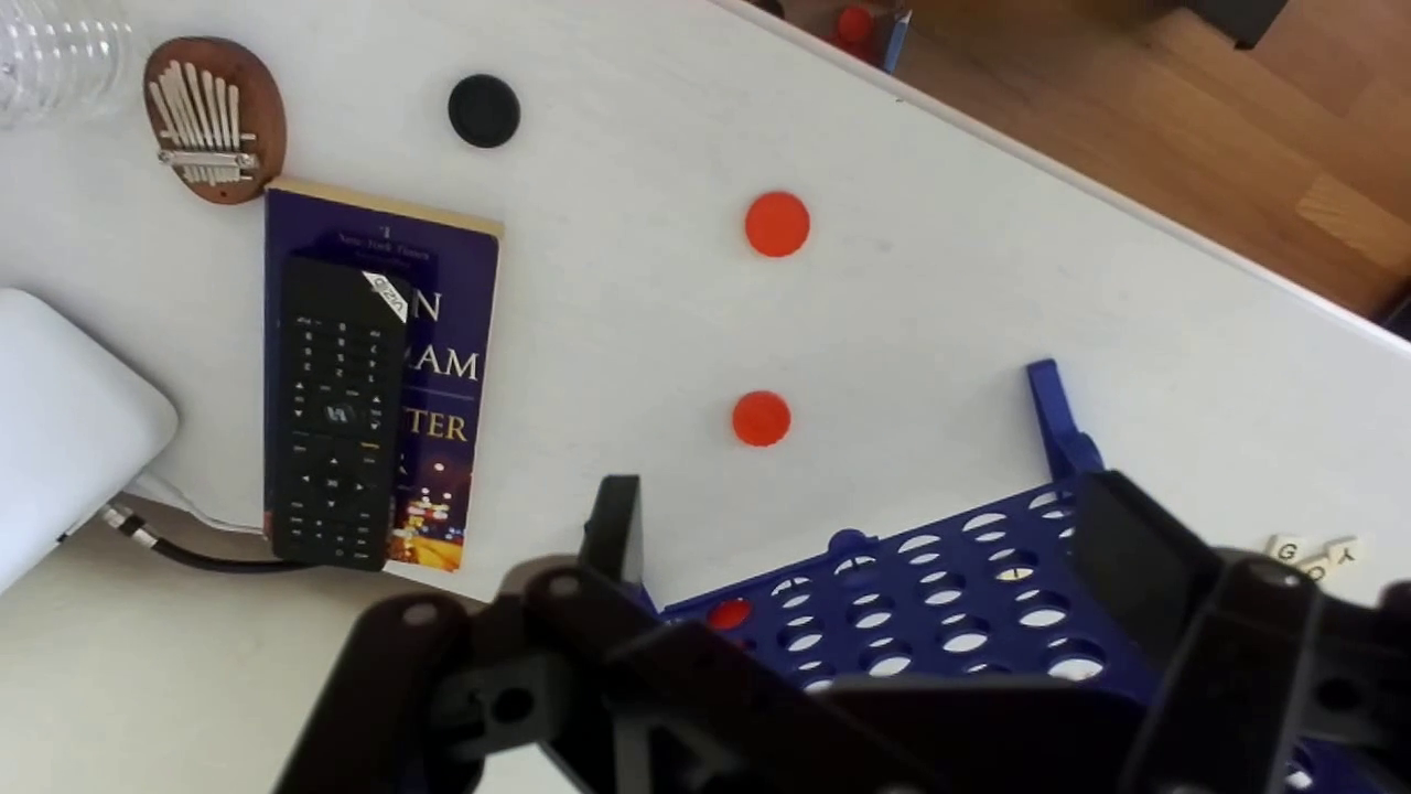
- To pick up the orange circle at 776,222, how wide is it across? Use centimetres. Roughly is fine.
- ~3 cm
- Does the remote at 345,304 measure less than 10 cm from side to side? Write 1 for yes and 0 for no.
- 1
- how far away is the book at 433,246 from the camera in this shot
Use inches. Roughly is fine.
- ~15 in
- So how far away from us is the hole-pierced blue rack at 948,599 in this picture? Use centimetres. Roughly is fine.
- ~38 cm
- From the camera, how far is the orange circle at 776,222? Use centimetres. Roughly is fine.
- ~40 cm
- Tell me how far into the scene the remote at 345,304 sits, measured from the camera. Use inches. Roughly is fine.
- ~14 in
